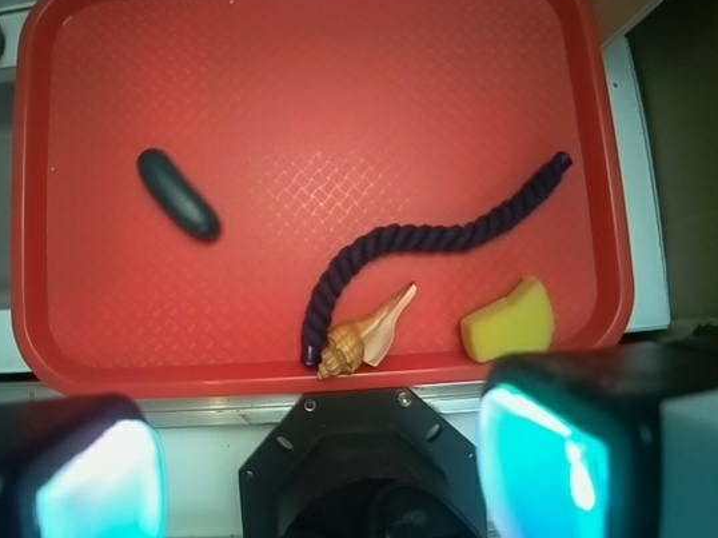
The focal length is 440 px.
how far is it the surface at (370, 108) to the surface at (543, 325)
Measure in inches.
7.2 inches.

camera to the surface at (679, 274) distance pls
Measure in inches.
12.3 inches.

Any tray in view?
Yes.

